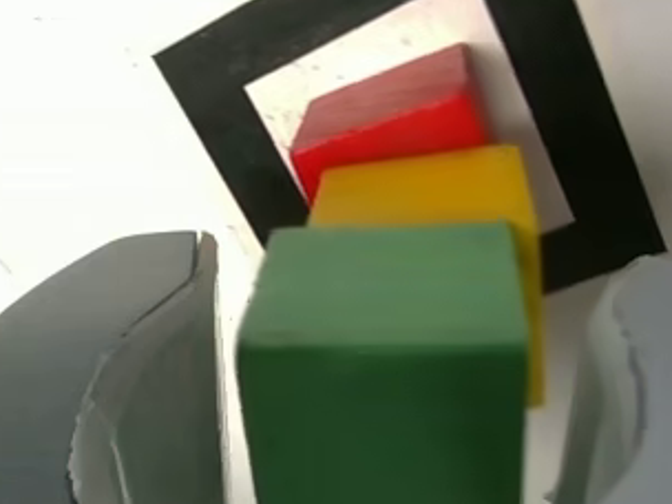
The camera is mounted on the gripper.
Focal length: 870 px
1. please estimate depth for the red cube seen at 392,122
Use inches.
7 in
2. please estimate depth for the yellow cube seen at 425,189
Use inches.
7 in
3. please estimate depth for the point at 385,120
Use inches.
7 in
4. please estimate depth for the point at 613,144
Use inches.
9 in
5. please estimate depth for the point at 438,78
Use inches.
8 in
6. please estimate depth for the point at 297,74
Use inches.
9 in
